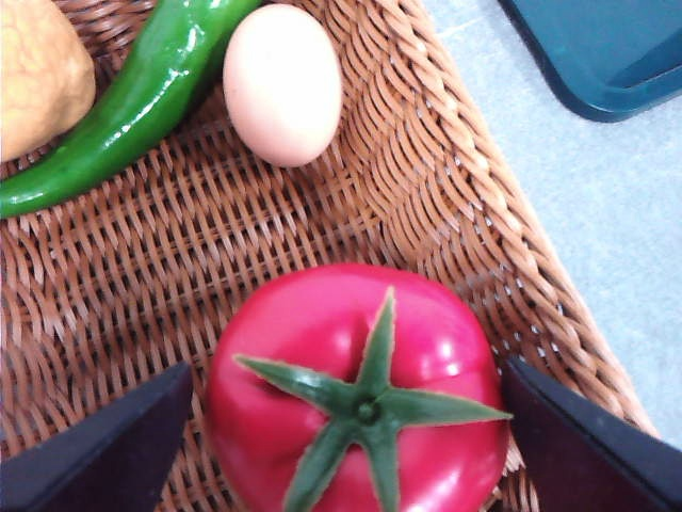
Tell me how far into the scene the surface at 613,342 sits, measured from the camera.
=> Looks like 0.197 m.
Give me the range from the camera to the surface at 496,70.
=> Around 0.224 m.
Is the wicker basket at 469,245 nearer the camera than the tomato at 357,396 is? True or false?
=> false
If you stretched a string from the tomato at 357,396 straight to the surface at 350,80, how long would it be?
=> Somewhere around 0.122 m.
I'd like the distance from the camera to the surface at 664,426.
=> About 0.190 m from the camera.
Relative to the camera, is the surface at 579,267 farther off than the surface at 19,202? True or false?
=> true
Now find how far the surface at 613,342 is from the wicker basket at 469,245.
=> Roughly 0.090 m.
